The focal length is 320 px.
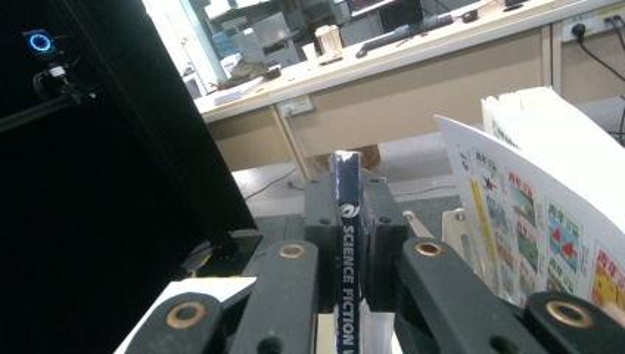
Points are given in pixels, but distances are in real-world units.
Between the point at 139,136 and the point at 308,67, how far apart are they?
0.93 metres

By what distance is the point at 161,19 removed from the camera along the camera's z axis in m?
4.19

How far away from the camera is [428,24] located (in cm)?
152.5

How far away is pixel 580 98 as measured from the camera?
126.1 centimetres

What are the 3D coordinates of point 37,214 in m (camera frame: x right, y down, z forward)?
(-0.958, 0.129, 1.110)

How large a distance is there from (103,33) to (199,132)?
519 millimetres

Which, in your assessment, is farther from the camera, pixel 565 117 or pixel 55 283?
pixel 55 283

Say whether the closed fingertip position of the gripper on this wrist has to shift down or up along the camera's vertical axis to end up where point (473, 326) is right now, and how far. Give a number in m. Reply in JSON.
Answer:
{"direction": "down", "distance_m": 0.017}

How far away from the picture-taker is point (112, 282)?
52.30 inches

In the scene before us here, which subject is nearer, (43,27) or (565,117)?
(565,117)

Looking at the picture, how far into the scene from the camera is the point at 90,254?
125.8 cm

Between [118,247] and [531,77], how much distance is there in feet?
6.05

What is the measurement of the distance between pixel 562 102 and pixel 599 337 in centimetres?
19.3

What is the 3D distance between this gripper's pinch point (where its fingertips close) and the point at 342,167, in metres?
0.02

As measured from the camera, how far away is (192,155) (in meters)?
1.52

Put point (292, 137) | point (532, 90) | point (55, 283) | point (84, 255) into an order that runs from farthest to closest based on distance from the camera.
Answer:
point (292, 137) > point (84, 255) > point (55, 283) > point (532, 90)

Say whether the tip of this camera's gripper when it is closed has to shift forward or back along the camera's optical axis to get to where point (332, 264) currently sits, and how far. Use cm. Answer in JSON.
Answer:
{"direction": "back", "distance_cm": 3.3}

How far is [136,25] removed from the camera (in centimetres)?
124.7

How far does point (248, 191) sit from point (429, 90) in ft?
4.99

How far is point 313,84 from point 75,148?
102.0 centimetres

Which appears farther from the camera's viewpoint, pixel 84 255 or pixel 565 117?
pixel 84 255

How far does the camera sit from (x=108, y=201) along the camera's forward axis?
135.0 cm

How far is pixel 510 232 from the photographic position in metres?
0.21

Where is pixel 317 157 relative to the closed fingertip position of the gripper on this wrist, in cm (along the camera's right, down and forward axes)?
(2.2, -12.4, 173.1)

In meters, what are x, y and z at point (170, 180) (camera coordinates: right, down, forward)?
(-0.691, 0.016, 1.556)

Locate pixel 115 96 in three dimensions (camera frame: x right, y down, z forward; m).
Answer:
(-0.824, -0.339, 1.335)

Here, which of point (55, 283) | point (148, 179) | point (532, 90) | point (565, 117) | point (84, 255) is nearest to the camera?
point (565, 117)
